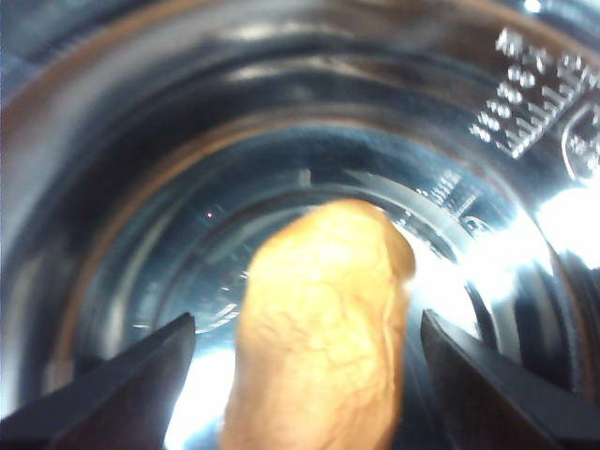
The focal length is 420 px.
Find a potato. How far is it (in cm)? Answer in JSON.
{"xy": [317, 384], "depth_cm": 9.8}
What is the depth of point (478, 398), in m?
0.092
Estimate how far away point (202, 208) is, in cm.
18.0
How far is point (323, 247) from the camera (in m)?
0.110
